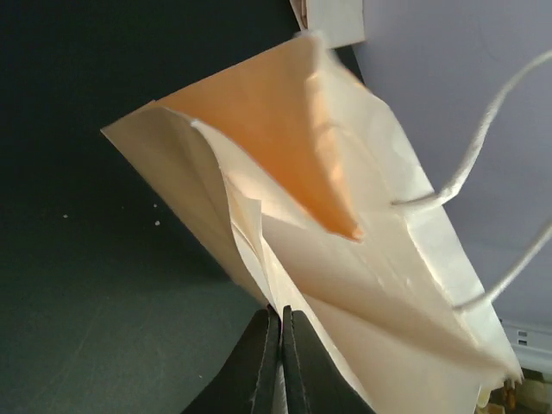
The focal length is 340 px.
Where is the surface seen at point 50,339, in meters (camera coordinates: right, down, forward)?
(-0.178, 0.102, 0.262)

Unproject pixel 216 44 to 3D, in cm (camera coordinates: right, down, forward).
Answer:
(-7.4, -20.1, 41.1)

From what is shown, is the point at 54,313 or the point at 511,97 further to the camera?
the point at 511,97

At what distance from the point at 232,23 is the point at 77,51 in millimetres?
204

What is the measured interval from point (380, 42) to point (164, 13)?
0.454 m

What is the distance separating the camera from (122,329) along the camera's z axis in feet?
0.983

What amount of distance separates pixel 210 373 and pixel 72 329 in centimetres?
14.8

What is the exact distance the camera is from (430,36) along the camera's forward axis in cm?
60.3

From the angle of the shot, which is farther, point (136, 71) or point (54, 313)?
point (136, 71)

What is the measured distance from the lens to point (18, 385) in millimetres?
245

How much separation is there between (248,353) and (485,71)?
678 millimetres

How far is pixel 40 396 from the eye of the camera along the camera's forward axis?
254mm

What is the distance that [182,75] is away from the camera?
37.2cm

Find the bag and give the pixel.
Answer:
(345, 216)

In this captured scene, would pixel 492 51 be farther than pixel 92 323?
Yes

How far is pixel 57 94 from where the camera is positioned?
28.4 cm

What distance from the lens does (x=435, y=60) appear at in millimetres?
615

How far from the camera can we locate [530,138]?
576 mm
